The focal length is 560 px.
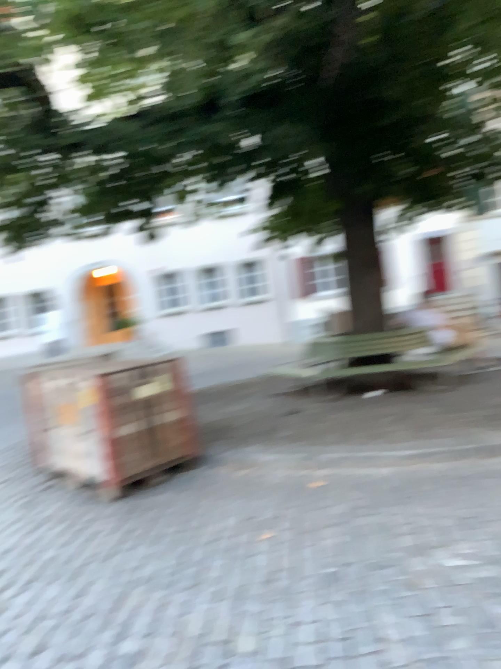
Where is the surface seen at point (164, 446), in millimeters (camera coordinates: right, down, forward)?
(-660, 929, 4363)

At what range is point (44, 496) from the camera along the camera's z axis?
4395mm

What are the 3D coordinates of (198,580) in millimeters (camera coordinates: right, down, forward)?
(-251, 1244, 2766)

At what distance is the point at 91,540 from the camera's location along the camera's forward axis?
3428 mm

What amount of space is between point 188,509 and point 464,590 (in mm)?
1885

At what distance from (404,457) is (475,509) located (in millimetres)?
998

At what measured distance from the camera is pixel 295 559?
286 centimetres

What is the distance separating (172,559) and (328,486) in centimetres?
125

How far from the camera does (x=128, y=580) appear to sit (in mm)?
2857

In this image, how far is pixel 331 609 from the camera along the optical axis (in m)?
2.37

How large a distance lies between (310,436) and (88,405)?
193 centimetres

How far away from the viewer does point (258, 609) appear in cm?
243

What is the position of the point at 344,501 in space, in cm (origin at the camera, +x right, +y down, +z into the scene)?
(60, 109, 352)

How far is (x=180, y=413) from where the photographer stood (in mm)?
4430

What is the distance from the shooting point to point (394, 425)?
16.2 ft

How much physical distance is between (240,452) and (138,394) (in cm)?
105

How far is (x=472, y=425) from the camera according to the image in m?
4.62
